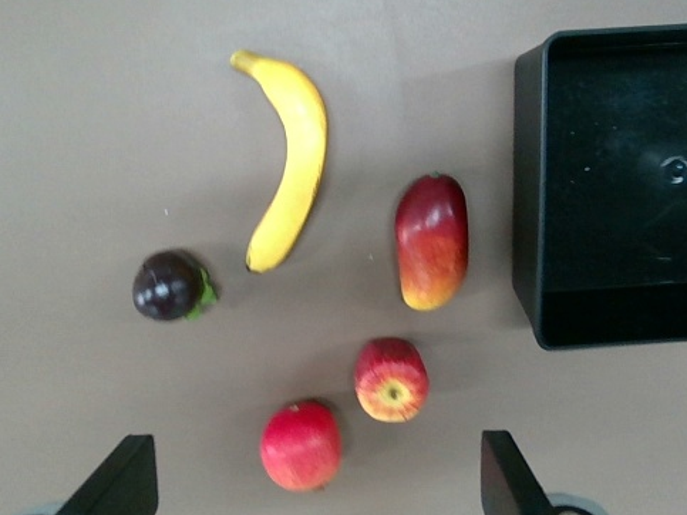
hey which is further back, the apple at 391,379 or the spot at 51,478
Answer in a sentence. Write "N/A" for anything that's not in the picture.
It's the spot at 51,478.
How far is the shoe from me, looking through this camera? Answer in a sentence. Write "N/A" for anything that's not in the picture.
N/A
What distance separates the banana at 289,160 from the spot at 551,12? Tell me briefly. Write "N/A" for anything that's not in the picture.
Approximately 25 cm.
